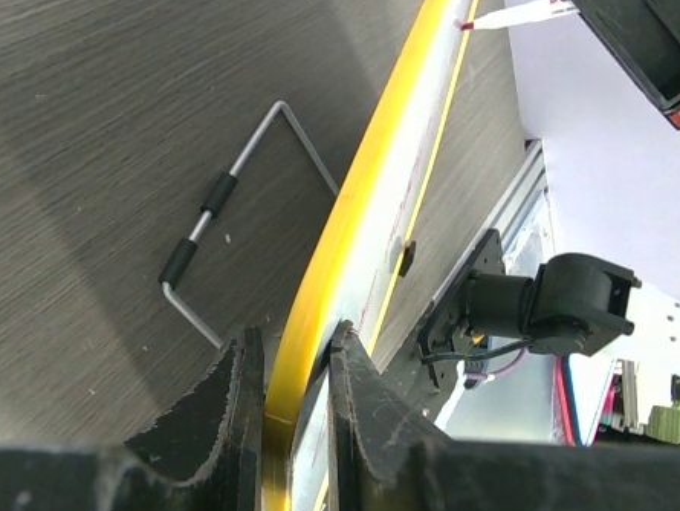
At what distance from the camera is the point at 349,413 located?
0.091m

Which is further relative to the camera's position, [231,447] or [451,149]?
[451,149]

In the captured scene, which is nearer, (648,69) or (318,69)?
(648,69)

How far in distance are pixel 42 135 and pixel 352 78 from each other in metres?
0.245

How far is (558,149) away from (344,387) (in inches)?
29.84

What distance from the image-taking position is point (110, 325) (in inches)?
10.96

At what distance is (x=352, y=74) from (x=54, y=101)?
0.776 feet

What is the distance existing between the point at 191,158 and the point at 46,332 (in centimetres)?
11.6

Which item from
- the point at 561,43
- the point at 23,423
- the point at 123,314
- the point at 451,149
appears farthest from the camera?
the point at 561,43

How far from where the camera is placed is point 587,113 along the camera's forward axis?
747mm

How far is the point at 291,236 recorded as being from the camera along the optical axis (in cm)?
38.7

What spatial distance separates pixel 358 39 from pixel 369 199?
34.9 cm

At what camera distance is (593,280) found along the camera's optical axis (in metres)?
0.534

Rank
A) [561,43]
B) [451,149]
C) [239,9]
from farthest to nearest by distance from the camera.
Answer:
[561,43], [451,149], [239,9]

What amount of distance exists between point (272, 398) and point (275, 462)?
12mm

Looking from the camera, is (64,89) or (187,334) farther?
(187,334)

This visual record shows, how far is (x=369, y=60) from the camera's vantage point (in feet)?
1.486

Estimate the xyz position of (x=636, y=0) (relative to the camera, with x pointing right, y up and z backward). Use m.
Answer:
(0.142, 0.122, -0.295)

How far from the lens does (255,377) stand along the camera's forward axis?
0.354ft

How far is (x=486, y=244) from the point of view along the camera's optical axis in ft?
2.120

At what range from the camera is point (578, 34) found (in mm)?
696

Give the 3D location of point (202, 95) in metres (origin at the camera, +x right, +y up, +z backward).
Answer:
(-0.074, 0.086, -0.319)

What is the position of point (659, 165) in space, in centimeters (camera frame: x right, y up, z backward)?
(38.5, 10.8, -74.4)
